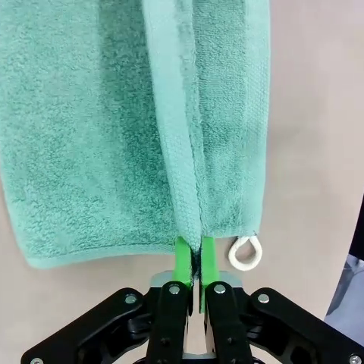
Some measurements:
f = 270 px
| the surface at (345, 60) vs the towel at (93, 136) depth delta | 2.8 cm |
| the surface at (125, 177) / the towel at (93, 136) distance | 3.0 cm |
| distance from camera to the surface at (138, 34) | 13.8 cm |
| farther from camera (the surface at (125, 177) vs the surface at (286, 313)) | The surface at (125, 177) |
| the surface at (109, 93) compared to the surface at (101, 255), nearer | The surface at (109, 93) |
